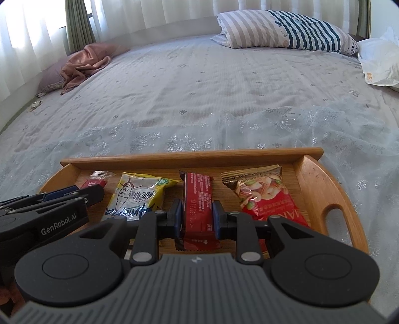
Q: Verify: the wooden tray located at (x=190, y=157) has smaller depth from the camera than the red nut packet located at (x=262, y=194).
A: no
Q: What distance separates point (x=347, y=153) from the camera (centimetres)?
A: 18.6 cm
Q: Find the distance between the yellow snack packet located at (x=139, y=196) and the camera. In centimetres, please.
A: 17.3 cm
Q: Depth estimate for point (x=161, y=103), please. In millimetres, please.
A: 369 mm
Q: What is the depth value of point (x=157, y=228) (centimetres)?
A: 8.2 cm
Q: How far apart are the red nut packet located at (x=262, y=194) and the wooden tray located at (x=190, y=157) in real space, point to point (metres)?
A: 0.094 m
